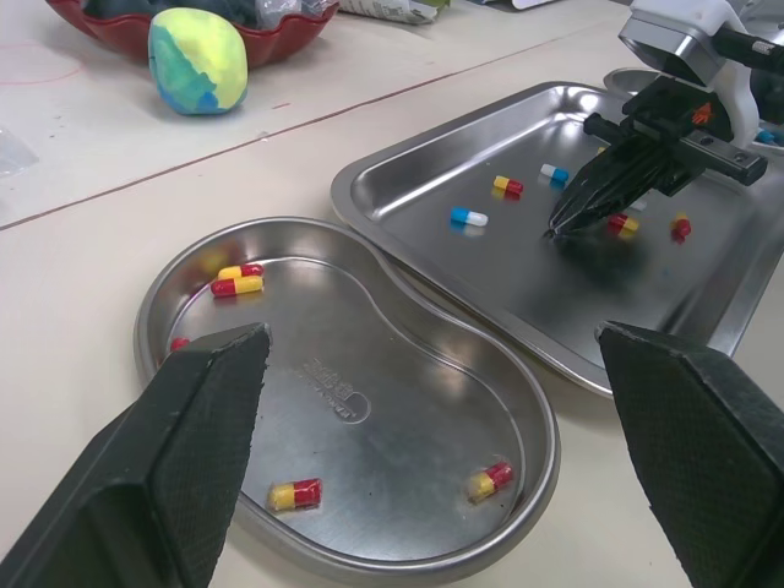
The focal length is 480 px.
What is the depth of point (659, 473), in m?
0.08
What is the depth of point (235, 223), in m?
0.23
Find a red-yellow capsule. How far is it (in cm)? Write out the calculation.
Pixel: (246, 284)
Edge pixels: (211, 290), (262, 283)
Span in pixels = sqrt((262 - 211)**2 + (290 - 283)**2) = 51 px
True span ~ 2.3 cm
Depth = focal length * true span / span in pixels = 480 * 2.3 / 51 = 21.6 cm
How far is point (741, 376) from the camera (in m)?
0.07
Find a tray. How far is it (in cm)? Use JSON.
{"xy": [390, 398], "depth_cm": 19.3}
